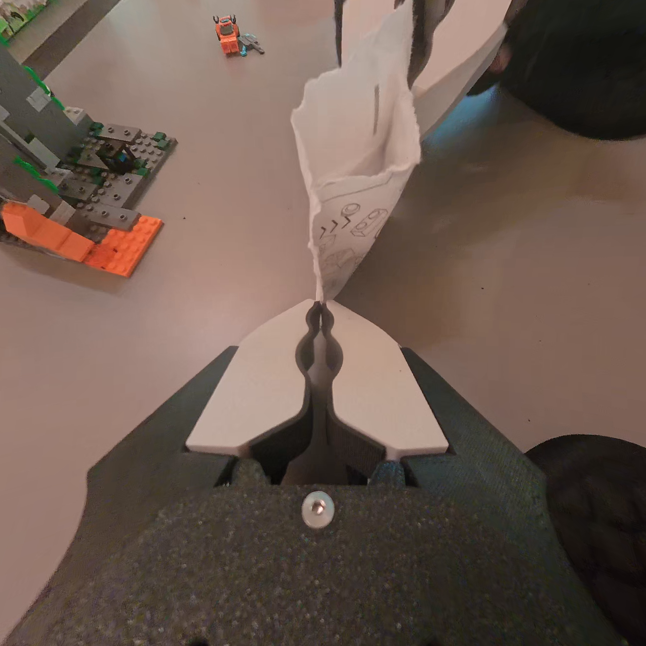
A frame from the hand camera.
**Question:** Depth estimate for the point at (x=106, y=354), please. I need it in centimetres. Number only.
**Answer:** 16.4

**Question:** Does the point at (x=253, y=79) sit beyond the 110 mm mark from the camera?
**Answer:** yep

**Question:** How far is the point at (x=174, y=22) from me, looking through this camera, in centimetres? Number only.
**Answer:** 30.3

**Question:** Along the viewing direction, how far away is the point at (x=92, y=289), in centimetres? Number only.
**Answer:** 18.2

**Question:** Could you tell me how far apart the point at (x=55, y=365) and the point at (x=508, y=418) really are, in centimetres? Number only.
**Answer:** 25.6

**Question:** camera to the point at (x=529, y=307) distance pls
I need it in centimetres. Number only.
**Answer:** 15.5

